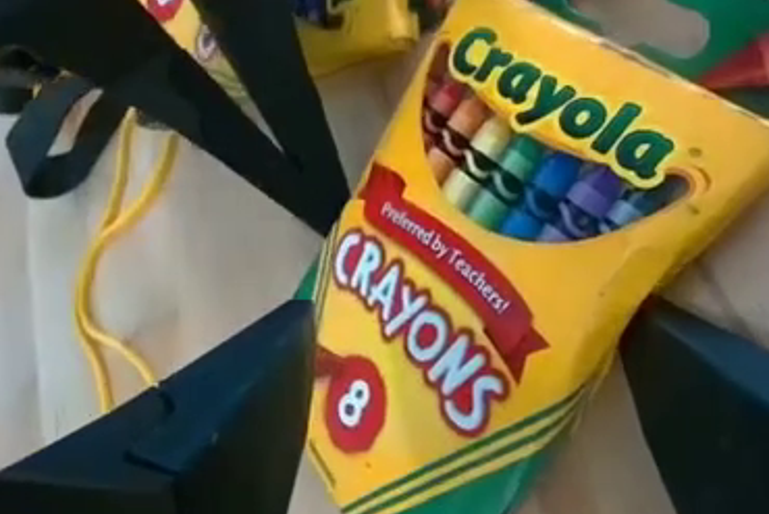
gripper line to the yellow-and-green crayon box located at (x=564, y=169), vertical (wrist cam): up by 1.0 inches
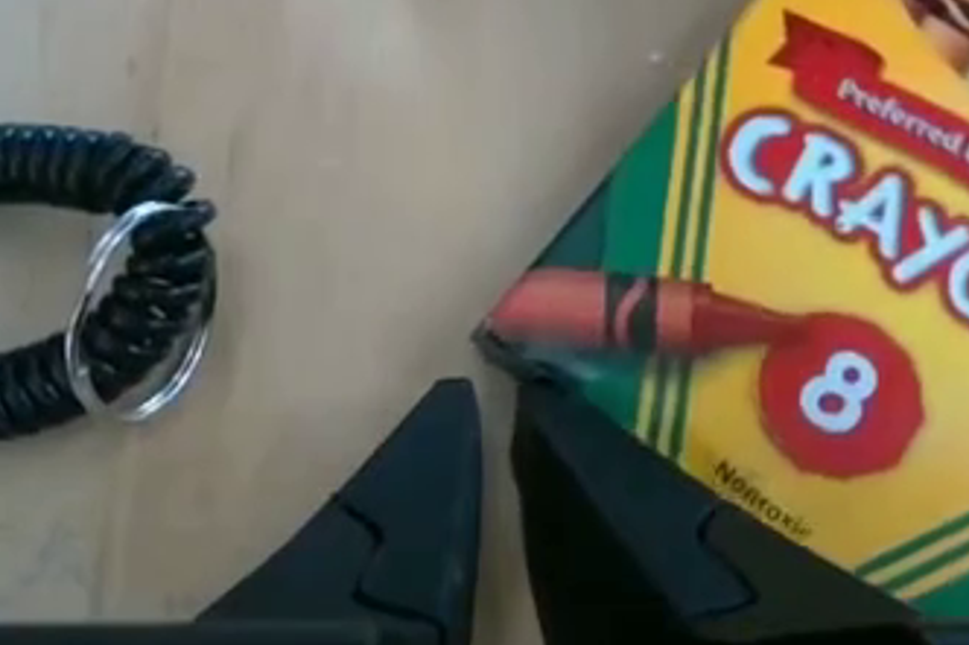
gripper line to the crayon box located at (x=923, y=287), vertical (wrist cam): up by 0.7 inches
